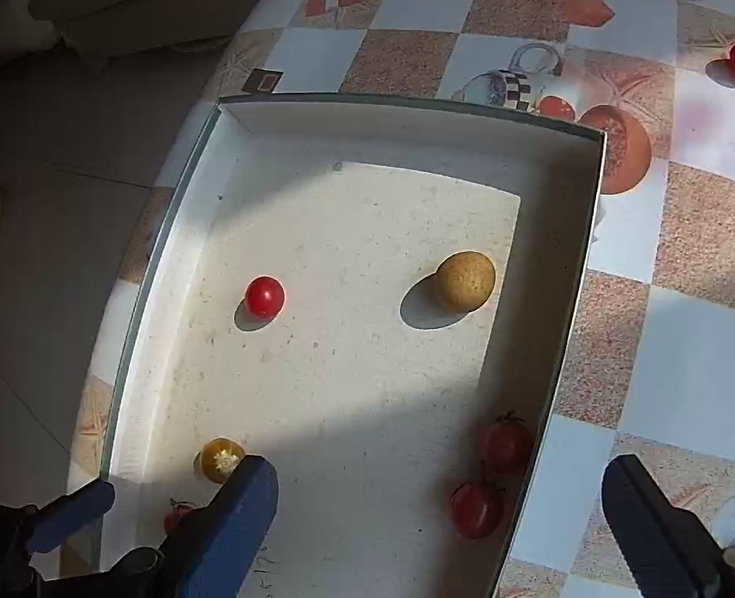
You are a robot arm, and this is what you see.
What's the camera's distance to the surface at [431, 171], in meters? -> Maybe 0.232 meters.
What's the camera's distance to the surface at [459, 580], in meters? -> Maybe 0.180 meters.
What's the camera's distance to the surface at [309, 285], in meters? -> Maybe 0.239 meters.
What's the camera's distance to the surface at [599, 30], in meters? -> Maybe 0.222 meters.
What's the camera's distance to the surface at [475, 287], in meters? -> Maybe 0.190 meters.
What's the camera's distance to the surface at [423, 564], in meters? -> Maybe 0.187 meters.
